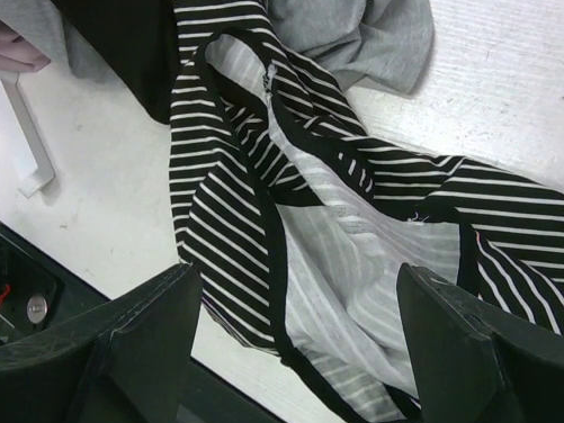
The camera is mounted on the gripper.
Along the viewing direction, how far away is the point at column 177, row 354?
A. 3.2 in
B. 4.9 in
B
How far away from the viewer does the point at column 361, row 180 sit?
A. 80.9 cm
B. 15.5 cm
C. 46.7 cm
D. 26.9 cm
D
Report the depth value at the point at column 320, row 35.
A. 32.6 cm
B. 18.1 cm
A
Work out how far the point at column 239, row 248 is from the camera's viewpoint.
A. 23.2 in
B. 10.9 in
B
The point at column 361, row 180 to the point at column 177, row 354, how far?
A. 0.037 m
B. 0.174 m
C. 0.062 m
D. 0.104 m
B
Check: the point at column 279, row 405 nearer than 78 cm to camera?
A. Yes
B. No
A
